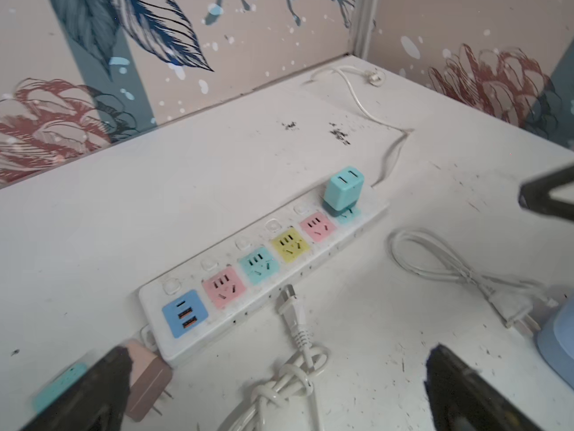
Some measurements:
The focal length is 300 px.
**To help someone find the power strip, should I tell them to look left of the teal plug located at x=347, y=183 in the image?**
yes

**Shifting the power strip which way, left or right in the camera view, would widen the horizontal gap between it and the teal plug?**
left

